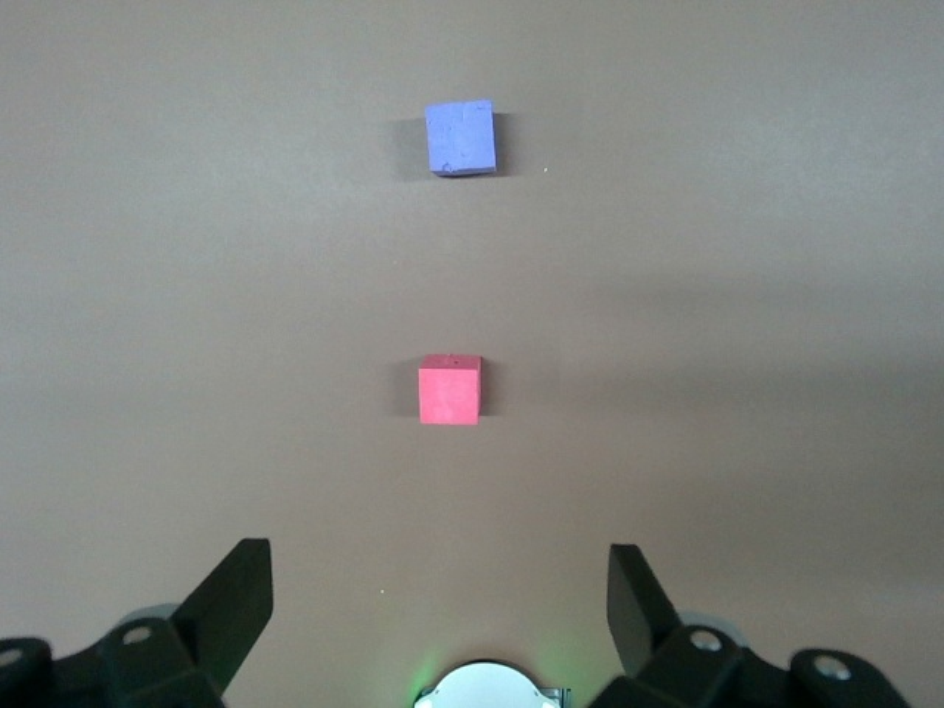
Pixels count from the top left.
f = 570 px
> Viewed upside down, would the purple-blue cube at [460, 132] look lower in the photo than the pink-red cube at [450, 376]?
Yes.
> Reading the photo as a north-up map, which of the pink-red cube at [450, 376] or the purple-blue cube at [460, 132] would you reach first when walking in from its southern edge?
The pink-red cube.
